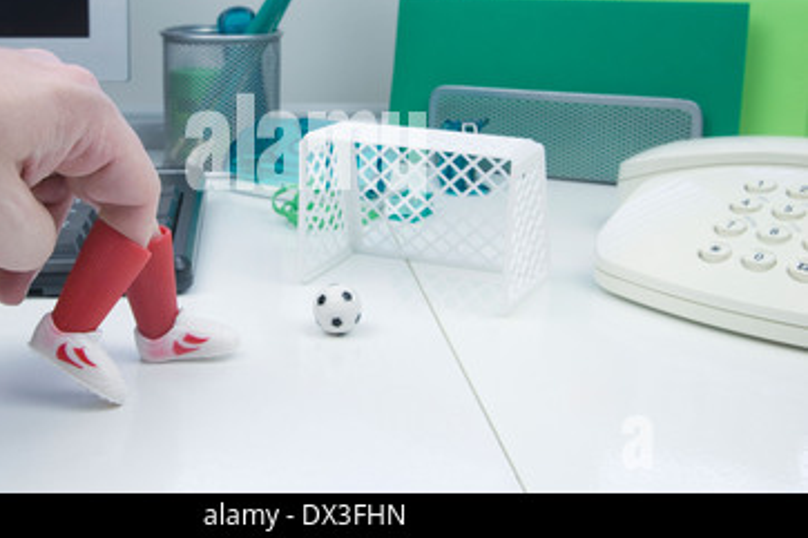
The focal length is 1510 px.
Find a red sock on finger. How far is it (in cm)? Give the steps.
Pixel: (99, 280)
Edge pixels: (63, 331), (126, 237)
Size in pixels = √((126 − 63)² + (331 − 237)²) = 113 px
Physical size ≈ 4.9 cm
Distance = focal length × physical size / size in pixels = 1510 × 4.9 / 113 = 65.5 cm
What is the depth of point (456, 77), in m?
0.960
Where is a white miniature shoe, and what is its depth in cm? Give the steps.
Pixel: (188, 340)
Edge pixels: (137, 344), (237, 335)
Size in pixels = √((237 − 137)² + (344 − 335)²) = 100 px
Physical size ≈ 4.5 cm
Distance = focal length × physical size / size in pixels = 1510 × 4.5 / 100 = 68.0 cm
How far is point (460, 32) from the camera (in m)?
0.952
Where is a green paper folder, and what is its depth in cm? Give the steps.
Pixel: (574, 50)
Edge pixels: (400, 41), (744, 59)
Size in pixels = √((744 − 400)² + (59 − 41)²) = 344 px
Physical size ≈ 21.0 cm
Distance = focal length × physical size / size in pixels = 1510 × 21.0 / 344 = 92.2 cm
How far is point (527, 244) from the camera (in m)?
0.745
